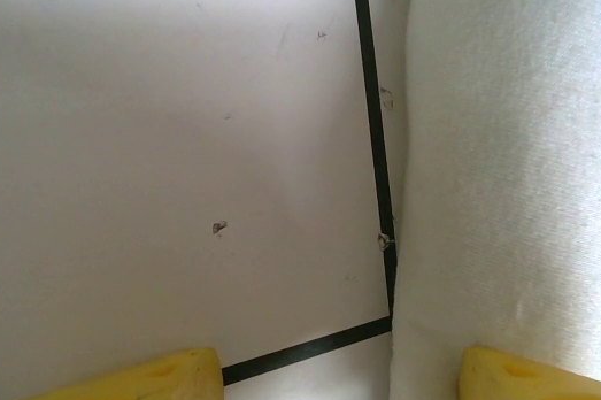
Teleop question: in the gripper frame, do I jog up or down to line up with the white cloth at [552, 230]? up
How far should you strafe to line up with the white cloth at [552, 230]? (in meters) right 0.042
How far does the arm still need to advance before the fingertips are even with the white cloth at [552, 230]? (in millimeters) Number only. 9
